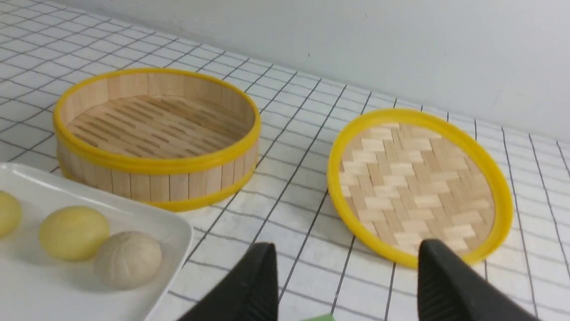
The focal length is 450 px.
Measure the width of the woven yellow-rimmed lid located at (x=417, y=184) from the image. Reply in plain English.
Around 8.6 in, I'd say.
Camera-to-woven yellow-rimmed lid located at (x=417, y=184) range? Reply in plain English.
Close to 21.7 in.
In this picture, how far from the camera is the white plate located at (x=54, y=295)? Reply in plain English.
Looks like 14.6 in.
